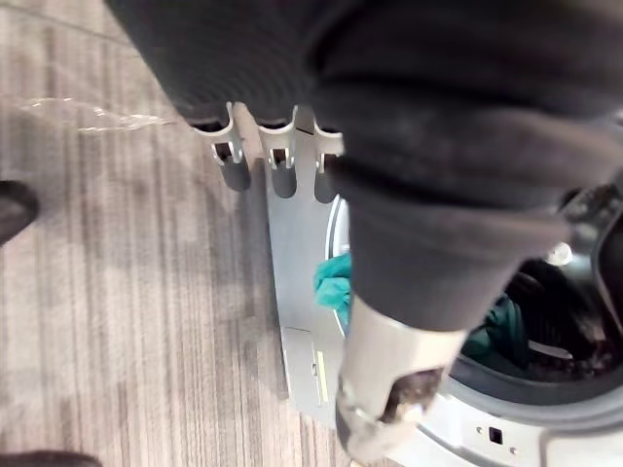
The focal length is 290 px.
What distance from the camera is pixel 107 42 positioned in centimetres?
44.6

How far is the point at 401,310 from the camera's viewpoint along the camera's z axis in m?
0.08

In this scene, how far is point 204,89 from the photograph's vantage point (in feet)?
0.24

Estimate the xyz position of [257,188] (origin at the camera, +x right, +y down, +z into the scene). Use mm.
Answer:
(-130, -112, 604)

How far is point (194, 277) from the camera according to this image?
1.695 ft

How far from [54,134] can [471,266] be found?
551mm

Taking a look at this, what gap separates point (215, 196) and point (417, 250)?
0.54 metres

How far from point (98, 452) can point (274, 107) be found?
0.57 metres

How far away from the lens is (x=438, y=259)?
6.1cm

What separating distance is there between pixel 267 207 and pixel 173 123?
0.22m

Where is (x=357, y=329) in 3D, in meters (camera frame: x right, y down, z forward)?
(0.012, 0.027, 0.092)

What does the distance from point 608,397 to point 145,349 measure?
58.2cm

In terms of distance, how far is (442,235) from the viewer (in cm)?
5.6

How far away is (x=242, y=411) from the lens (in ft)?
1.83

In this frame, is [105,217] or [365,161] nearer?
[365,161]

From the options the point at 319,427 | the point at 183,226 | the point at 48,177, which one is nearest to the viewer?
the point at 48,177

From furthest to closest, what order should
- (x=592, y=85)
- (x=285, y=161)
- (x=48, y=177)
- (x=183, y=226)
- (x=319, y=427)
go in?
1. (x=319, y=427)
2. (x=183, y=226)
3. (x=48, y=177)
4. (x=285, y=161)
5. (x=592, y=85)

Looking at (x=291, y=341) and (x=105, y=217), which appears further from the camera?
(x=291, y=341)

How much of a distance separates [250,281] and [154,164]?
0.872 feet

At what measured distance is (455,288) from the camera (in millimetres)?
66

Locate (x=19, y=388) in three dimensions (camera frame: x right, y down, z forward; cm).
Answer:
(-38.8, 18.9, 37.1)

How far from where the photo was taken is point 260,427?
1.901 ft
